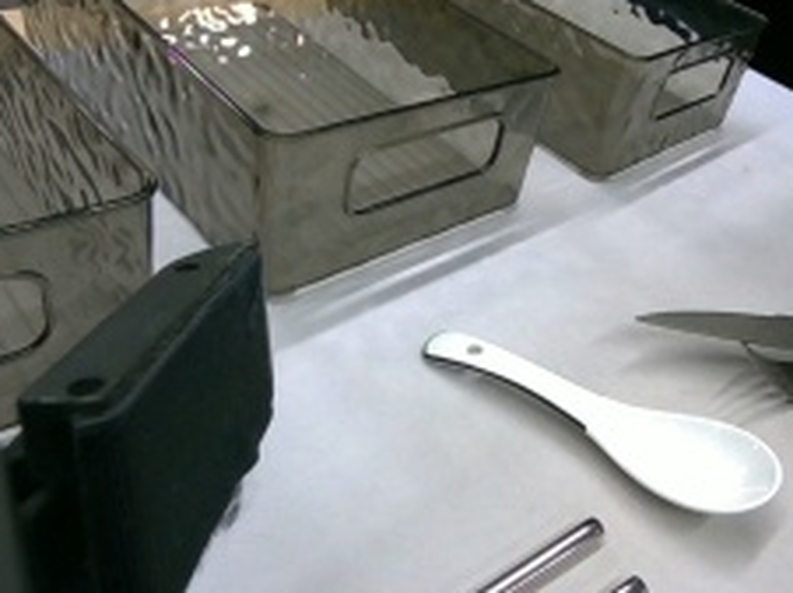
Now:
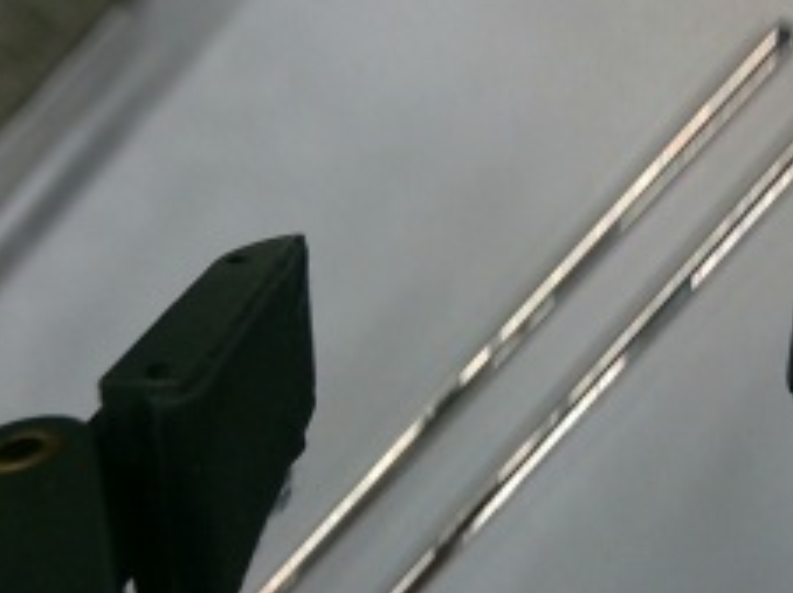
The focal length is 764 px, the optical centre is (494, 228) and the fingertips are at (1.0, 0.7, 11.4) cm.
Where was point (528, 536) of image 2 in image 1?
out of view
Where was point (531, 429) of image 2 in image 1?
out of view
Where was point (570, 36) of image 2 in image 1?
[436, 490]
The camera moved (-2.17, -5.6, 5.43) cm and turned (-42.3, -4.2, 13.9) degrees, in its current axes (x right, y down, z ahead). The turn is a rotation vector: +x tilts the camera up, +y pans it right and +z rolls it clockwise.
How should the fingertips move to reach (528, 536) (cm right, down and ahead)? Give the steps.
In image 1: out of view, so can't triangulate
Estimated depth ≈ 16.8 cm
Right of the camera = (x − centre x) × depth / focal length = (528 − 494) × 16.8 / 764 = 0.7 cm
Down from the camera = (y − centre y) × depth / focal length = (536 − 228) × 16.8 / 764 = 6.8 cm
From the fingertips = (right, down, depth) − fingertips = (0.7, 6.8, 16.8) − (1.0, 0.7, 11.4) = (-0.3, 6.1, 5.4) cm
Between the fingers? no
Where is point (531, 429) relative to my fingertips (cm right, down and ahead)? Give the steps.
In image 1: out of view, so can't triangulate
Estimated depth ≈ 17.3 cm
Right of the camera = (x − centre x) × depth / focal length = (531 − 494) × 17.3 / 764 = 0.8 cm
Down from the camera = (y − centre y) × depth / focal length = (429 − 228) × 17.3 / 764 = 4.6 cm
From the fingertips = (right, down, depth) − fingertips = (0.8, 4.6, 17.3) − (1.0, 0.7, 11.4) = (-0.2, 3.9, 5.9) cm
Between the fingers? no
